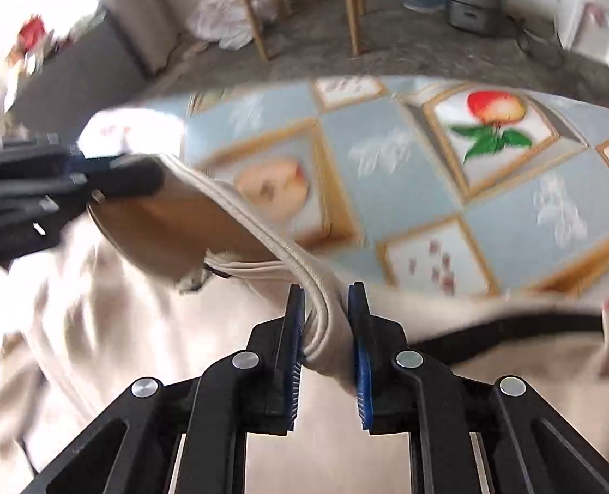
1. Given pixel <401, 415> and the fruit-print tablecloth located at <512, 195>, return the one closer to the camera.
Pixel <401, 415>
2. Can you estimate how far the fruit-print tablecloth located at <512, 195> is from pixel <532, 153>?
Around 0.044 m
3. Which of these is closer to the viewer: pixel <414, 420> or pixel <137, 11>?
Pixel <414, 420>
4. What distance separates pixel <516, 206> from pixel <401, 415>?
Around 0.185 m
5. Let me check the distance from pixel <165, 389> to pixel <445, 45>.
Around 1.216 m
6. Along the viewing direction, how far away is pixel <516, 206>?
Around 0.192 m
7. What's the straight distance from pixel <414, 420> over to pixel <137, 11>?
Around 1.553 m
8. Pixel <165, 389> vs pixel <445, 45>: is the first one nearer the camera? (yes/no)
Yes
